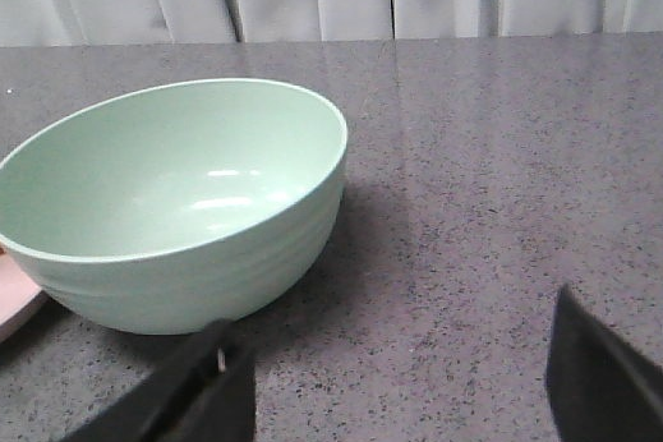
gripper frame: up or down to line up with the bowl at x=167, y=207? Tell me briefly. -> It's down.
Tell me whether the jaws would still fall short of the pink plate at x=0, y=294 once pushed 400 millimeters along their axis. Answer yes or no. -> No
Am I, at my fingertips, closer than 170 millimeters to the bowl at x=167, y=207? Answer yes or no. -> No
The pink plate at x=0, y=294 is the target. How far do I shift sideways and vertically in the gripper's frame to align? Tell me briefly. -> Move 249 millimeters to the left and 135 millimeters down.
